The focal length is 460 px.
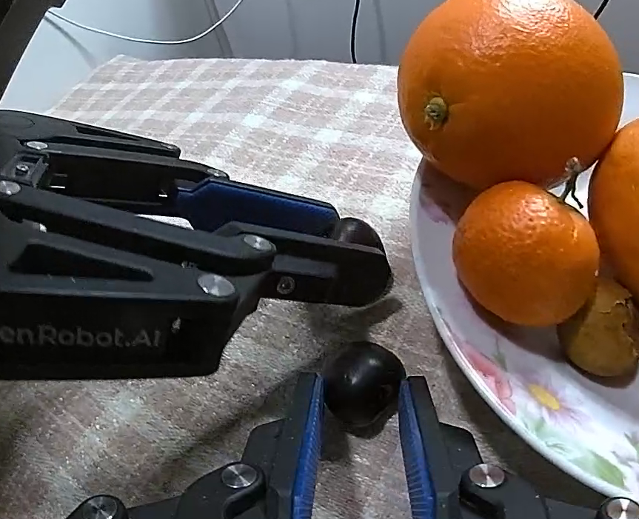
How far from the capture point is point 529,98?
95 millimetres

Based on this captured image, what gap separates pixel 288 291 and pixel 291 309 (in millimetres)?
45

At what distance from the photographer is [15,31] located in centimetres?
8.0

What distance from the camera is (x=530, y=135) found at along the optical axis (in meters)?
0.099

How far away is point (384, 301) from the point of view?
0.504 feet

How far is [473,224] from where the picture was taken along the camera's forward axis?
0.339 ft

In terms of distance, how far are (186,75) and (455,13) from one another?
263 mm

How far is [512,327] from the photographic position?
112mm

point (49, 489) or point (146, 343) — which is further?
point (49, 489)

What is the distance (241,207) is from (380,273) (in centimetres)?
5.0

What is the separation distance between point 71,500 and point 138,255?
4.21 inches

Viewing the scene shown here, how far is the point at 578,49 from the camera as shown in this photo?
3.61 inches

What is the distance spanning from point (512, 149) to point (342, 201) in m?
0.095

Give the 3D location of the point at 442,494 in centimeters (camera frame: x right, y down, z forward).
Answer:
(2.1, 4.2, 7.2)

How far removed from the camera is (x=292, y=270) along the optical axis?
0.378 feet

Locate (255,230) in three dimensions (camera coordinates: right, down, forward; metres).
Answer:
(-0.016, -0.007, 0.116)

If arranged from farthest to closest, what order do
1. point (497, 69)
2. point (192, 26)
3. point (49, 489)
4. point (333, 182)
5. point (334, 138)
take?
1. point (192, 26)
2. point (334, 138)
3. point (333, 182)
4. point (49, 489)
5. point (497, 69)

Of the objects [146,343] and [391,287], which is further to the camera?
[391,287]

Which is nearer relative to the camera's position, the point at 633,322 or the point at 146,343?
the point at 146,343

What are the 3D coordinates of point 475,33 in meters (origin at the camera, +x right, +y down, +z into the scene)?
(0.038, -0.056, 0.098)

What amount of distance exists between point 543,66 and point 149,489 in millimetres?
163

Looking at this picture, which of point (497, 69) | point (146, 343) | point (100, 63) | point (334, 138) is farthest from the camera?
point (100, 63)

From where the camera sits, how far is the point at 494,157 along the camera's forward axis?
10.5 centimetres
